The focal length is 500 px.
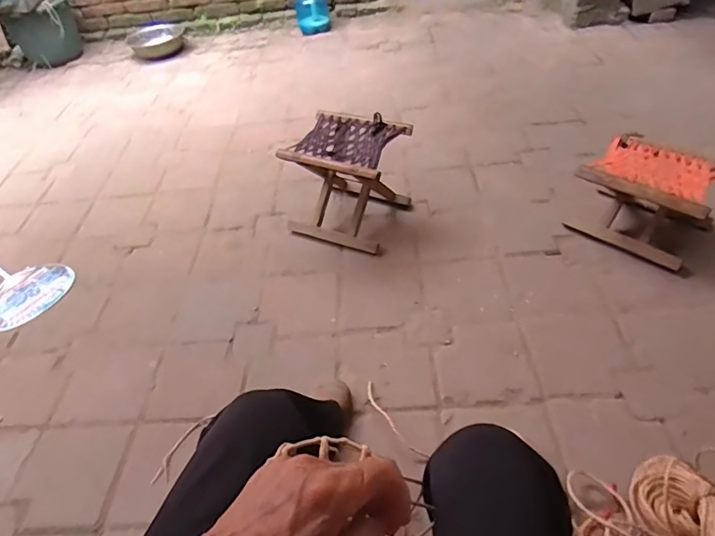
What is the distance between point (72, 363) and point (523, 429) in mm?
1018

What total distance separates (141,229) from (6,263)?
1.296 ft

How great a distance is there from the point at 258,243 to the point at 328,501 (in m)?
1.213

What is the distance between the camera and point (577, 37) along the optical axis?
2395 millimetres

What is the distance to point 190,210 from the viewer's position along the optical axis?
1.580 m

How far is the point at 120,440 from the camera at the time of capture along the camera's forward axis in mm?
990

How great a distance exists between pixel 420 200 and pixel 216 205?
0.647 metres

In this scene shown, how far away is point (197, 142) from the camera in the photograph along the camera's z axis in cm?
192.1

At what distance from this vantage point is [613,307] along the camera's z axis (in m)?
1.160

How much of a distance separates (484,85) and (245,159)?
1.033 meters

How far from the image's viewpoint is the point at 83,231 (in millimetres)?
1547

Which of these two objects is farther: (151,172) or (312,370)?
(151,172)

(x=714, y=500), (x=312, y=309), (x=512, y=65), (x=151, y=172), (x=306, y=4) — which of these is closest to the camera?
(x=714, y=500)

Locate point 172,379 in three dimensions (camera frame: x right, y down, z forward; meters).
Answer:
(-0.407, 0.245, 1.090)

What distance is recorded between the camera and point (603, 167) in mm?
1236

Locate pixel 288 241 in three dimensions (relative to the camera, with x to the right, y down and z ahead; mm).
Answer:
(-197, -76, 1419)

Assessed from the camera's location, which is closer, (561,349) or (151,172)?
(561,349)

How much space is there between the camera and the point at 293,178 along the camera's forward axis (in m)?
1.671

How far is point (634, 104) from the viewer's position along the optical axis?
73.93 inches

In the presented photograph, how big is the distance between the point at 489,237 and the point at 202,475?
106.2 cm

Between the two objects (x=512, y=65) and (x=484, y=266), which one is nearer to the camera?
(x=484, y=266)

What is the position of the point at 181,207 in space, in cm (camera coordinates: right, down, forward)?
(-56.7, -19.4, 159.6)

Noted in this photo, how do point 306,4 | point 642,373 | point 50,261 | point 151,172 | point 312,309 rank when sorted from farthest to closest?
point 306,4 > point 151,172 > point 50,261 > point 312,309 > point 642,373
